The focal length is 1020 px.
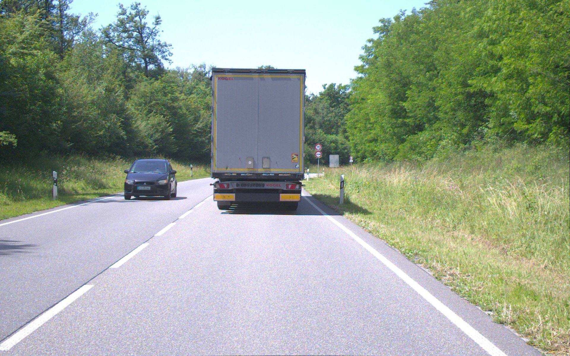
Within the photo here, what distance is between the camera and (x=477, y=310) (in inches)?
406

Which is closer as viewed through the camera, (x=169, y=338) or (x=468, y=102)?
(x=169, y=338)

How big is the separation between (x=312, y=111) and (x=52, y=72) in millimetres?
28989

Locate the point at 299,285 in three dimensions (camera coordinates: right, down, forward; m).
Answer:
(0.20, 1.33, 12.22)

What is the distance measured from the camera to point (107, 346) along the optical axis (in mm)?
8191

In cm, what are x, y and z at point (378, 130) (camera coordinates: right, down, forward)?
(704, -317, 7464)

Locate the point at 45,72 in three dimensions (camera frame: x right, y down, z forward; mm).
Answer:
(-11895, -5077, 50896)

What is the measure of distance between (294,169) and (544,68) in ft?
27.0

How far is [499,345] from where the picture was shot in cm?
835

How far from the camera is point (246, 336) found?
871 centimetres

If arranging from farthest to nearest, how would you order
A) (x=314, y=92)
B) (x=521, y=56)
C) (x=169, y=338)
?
(x=521, y=56) → (x=314, y=92) → (x=169, y=338)

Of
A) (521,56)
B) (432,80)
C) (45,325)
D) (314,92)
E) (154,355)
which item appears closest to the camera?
(154,355)

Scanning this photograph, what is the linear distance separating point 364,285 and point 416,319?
101 inches

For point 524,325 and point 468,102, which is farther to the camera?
point 468,102

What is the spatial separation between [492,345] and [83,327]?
355 centimetres

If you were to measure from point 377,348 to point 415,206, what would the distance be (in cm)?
1995

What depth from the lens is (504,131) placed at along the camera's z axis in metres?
40.0

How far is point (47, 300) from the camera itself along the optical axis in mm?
10675

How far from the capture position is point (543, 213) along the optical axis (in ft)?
61.4

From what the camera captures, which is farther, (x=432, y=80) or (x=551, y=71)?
(x=432, y=80)

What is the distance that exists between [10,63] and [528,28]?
21036 mm

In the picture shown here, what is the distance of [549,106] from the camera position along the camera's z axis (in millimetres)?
31304

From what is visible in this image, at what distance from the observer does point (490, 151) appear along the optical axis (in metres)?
42.4
